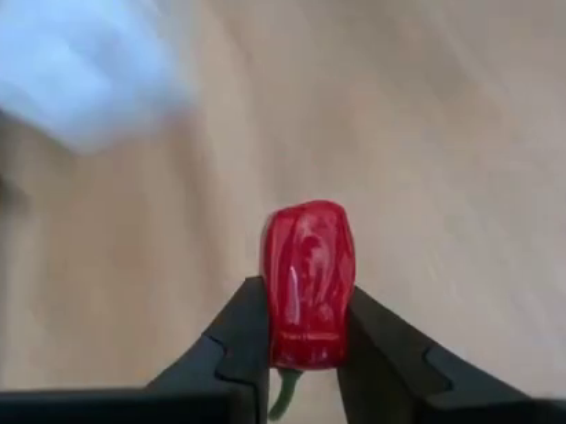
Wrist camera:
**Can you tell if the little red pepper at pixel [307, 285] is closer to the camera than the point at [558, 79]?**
yes

